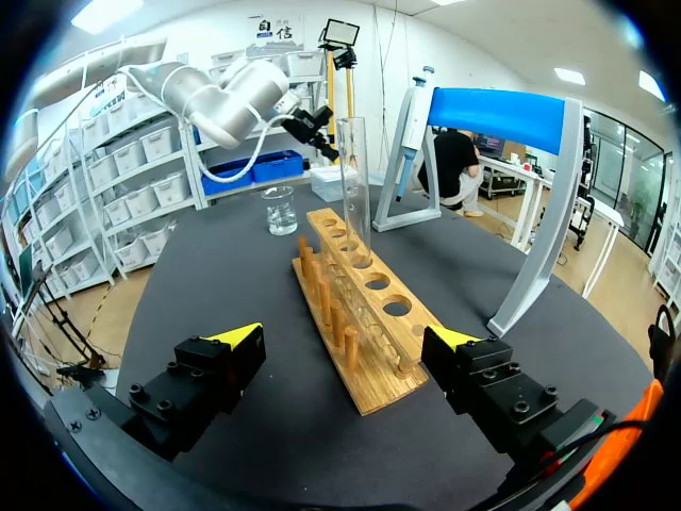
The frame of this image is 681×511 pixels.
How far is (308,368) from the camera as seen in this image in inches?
7.84

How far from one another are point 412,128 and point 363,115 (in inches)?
92.49

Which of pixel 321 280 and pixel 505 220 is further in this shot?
pixel 505 220

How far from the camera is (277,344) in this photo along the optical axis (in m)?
0.22

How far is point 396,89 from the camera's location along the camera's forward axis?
2193 millimetres

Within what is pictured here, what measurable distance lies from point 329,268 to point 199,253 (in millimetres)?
289

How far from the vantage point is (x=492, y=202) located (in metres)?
2.61

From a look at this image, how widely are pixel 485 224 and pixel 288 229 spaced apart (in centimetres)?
233.2

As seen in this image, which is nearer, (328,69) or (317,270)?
(317,270)

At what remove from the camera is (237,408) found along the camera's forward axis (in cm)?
15.5

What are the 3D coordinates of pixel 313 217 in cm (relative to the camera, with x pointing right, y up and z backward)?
(-4.1, 4.0, -29.0)

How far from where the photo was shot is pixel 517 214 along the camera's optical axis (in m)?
2.30

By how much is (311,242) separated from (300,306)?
15.7 centimetres

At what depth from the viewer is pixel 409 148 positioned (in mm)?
305

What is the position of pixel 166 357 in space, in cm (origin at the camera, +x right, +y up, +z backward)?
(-22.3, -13.6, -18.9)

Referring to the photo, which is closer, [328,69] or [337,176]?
[337,176]

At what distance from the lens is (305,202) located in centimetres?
57.5

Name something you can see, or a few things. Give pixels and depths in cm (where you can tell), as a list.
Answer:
- glass beaker [280, 210]
- pipette [410, 139]: 29.6 cm
- clear test tube [354, 193]
- wooden rack [361, 320]: 23.1 cm
